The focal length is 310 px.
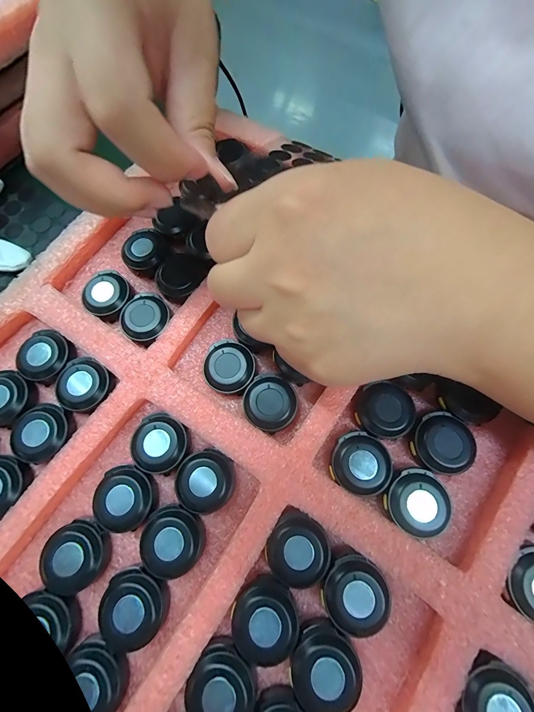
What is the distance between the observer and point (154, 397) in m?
0.171

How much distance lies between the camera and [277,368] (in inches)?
7.15

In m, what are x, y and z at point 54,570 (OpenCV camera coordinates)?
(-0.098, 0.099, 0.143)

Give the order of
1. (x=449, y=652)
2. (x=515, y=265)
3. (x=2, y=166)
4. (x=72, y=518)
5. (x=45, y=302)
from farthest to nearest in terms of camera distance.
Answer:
(x=2, y=166) > (x=45, y=302) > (x=72, y=518) > (x=449, y=652) > (x=515, y=265)

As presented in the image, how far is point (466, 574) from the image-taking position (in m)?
0.138

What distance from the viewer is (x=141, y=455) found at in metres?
0.161

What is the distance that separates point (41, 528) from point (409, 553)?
0.180 m

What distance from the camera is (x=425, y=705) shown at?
4.90 inches

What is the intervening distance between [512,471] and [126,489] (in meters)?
0.191

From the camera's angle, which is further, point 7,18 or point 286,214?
point 7,18

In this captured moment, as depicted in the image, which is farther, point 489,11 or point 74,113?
point 489,11

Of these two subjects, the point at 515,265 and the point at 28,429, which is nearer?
the point at 515,265

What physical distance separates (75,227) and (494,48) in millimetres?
247

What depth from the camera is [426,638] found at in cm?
13.8

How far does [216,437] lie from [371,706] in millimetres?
132

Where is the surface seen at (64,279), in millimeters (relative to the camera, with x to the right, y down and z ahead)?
(-132, -50, 203)

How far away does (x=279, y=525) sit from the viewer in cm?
14.9

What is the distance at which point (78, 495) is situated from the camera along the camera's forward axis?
0.537 ft

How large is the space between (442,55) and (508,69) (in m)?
0.036

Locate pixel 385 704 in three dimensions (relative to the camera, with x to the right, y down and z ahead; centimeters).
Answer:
(5.0, 14.8, 13.2)

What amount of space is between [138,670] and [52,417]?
0.414ft

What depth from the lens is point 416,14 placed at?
163mm

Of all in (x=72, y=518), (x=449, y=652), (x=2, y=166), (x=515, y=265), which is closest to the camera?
(x=515, y=265)
